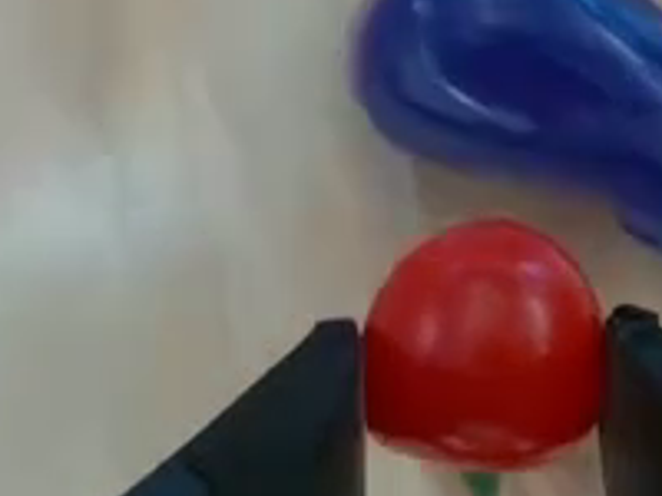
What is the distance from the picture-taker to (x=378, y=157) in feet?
0.548

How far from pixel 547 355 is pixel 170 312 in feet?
0.266

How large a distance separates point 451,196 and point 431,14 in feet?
0.119

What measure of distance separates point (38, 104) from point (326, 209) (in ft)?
0.155

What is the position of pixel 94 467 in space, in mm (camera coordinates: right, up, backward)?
(-36, -34, -169)

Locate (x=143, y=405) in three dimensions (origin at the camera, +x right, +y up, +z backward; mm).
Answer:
(-29, -24, -168)

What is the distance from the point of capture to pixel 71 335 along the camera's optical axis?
0.551 feet

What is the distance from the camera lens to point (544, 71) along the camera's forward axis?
138 millimetres

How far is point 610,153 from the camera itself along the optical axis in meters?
0.141

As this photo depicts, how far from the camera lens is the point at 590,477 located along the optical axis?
0.554 ft

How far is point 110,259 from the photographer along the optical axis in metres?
0.167

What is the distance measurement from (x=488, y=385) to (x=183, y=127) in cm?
8.2

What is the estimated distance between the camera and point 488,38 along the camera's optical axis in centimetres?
13.8

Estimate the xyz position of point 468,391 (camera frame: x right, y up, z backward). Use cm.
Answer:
(1.3, -1.3, -10.1)

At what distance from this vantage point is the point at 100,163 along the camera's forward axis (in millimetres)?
167

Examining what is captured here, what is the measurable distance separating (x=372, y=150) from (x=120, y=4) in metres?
0.045

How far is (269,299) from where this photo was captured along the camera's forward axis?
0.550 ft
